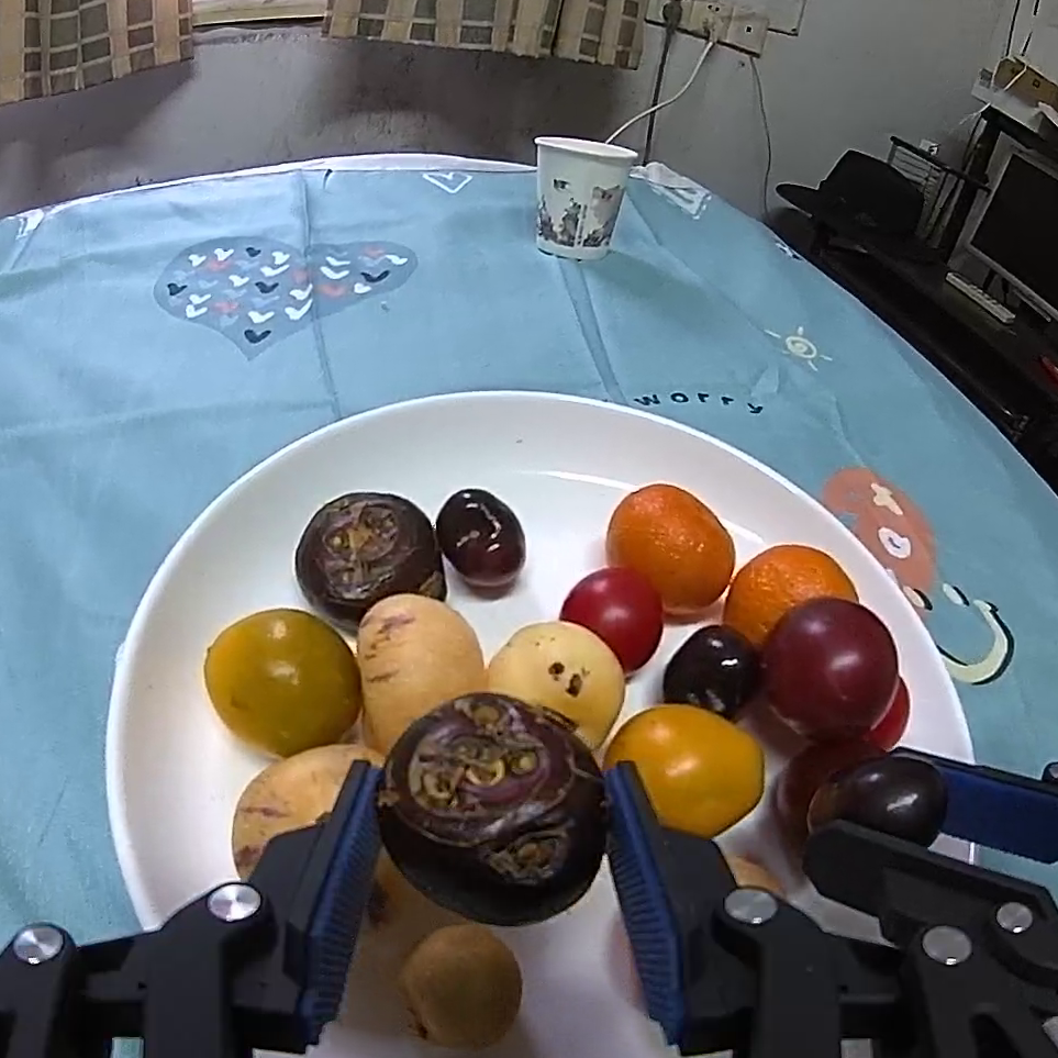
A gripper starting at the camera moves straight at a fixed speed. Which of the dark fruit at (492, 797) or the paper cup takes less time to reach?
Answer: The dark fruit
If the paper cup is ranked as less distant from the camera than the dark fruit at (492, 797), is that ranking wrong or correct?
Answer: Wrong
